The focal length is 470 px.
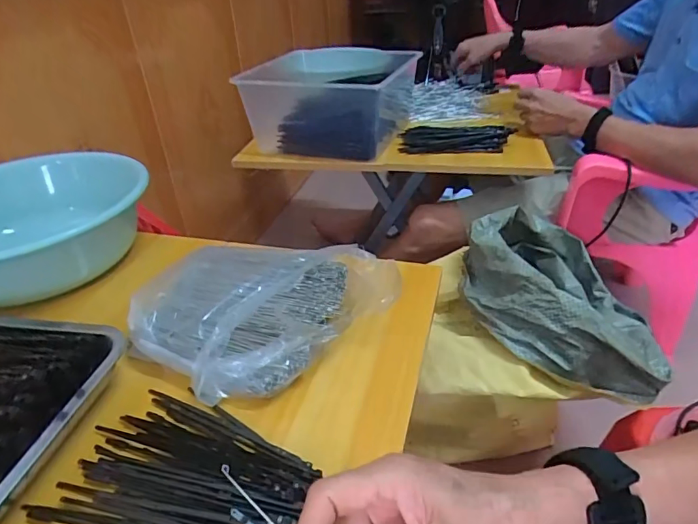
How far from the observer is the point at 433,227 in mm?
919

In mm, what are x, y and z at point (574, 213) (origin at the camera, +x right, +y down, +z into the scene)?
(404, -87, 844)

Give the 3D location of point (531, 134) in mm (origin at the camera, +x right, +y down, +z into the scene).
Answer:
(353, -248, 913)

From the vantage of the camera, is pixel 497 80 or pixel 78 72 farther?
pixel 497 80

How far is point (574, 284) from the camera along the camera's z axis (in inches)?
30.14

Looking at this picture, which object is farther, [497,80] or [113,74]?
[497,80]

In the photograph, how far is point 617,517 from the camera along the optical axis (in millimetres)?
249

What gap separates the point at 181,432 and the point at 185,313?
131 millimetres

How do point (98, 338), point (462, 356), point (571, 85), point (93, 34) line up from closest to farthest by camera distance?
point (98, 338)
point (462, 356)
point (93, 34)
point (571, 85)

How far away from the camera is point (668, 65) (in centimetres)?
86.2

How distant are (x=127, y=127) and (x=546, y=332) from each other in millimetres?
901

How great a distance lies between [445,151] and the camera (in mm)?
855

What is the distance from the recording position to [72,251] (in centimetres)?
59.6

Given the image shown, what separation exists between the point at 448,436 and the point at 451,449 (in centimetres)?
6.0

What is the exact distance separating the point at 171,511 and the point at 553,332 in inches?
18.36

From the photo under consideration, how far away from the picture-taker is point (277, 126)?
2.709 feet

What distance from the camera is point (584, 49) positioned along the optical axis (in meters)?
1.042

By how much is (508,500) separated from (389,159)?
0.690 meters

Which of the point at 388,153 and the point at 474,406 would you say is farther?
the point at 388,153

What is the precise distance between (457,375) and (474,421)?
9.7 cm

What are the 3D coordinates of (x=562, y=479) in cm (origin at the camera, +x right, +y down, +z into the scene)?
(11.5, 11.7, 25.3)

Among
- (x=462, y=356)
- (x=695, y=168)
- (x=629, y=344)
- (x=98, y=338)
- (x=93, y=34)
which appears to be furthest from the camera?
(x=93, y=34)

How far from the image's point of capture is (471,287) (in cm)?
71.7
